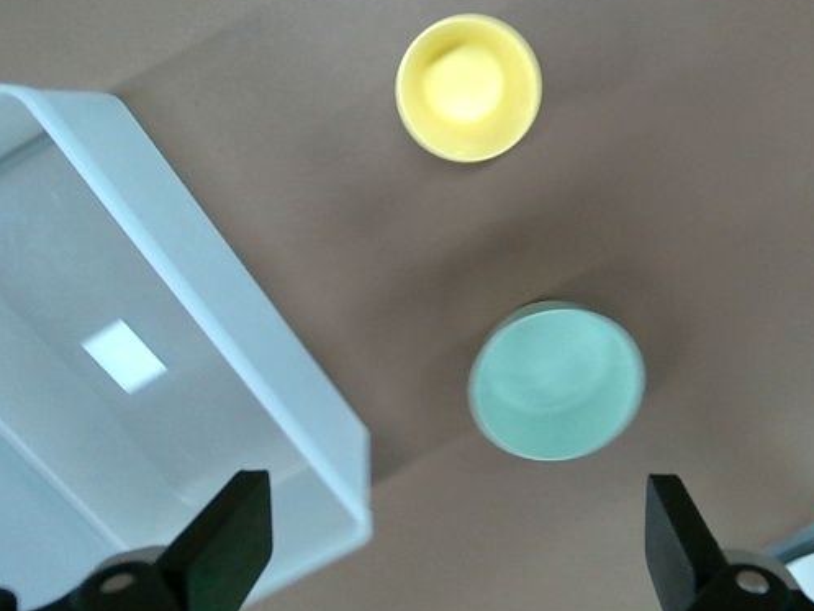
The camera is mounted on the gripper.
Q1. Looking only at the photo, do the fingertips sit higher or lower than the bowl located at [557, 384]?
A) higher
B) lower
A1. B

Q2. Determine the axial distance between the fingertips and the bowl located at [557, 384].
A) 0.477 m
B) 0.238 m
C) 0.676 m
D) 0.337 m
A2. D

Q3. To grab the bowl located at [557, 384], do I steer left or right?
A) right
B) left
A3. A

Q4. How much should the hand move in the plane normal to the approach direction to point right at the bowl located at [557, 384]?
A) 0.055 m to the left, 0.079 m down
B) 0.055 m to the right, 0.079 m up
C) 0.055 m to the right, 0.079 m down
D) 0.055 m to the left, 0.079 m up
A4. C

